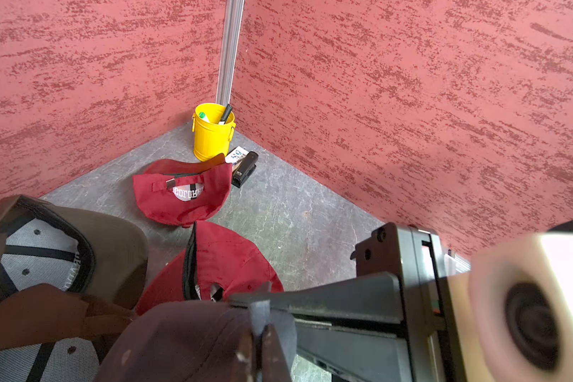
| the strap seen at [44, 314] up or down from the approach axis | down |
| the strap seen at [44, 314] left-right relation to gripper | left |
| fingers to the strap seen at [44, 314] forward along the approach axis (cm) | 10.3 |
